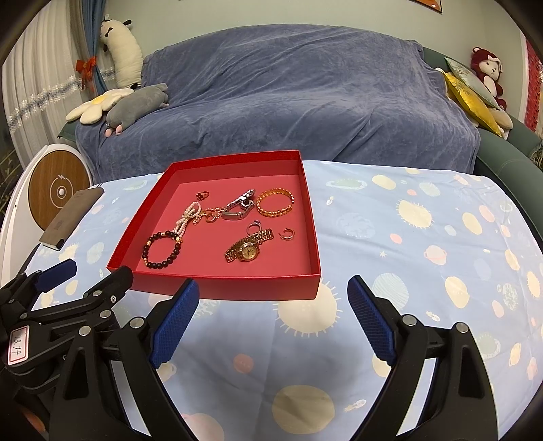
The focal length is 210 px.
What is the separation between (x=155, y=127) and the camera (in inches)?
31.49

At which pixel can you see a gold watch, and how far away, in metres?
[247,249], 0.242 metres

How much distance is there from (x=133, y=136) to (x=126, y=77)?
94.7cm

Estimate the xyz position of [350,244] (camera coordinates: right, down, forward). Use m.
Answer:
(0.099, 0.031, 0.249)

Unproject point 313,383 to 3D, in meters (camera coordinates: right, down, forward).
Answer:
(0.037, 0.143, 0.140)

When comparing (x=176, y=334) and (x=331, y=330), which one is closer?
(x=176, y=334)

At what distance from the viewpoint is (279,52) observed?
90.4cm

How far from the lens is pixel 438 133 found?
66.0cm

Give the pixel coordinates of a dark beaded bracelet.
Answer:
[162,249]

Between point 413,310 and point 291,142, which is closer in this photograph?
point 413,310

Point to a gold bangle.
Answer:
(275, 203)

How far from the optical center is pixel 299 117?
72.7 cm

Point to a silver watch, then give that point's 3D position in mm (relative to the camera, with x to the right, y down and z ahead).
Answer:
[237,207], at (-52, -20, 320)

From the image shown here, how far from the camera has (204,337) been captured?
179 millimetres

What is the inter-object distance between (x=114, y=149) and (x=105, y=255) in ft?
2.937

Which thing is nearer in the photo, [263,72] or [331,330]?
[331,330]

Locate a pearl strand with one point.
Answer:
(186, 217)

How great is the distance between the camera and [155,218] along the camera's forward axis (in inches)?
11.94

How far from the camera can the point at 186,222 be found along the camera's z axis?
293mm

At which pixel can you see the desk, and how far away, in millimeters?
[424,271], 205 millimeters

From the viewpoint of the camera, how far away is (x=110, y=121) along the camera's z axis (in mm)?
823

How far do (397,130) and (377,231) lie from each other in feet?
2.262

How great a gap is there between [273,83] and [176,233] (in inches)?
40.15
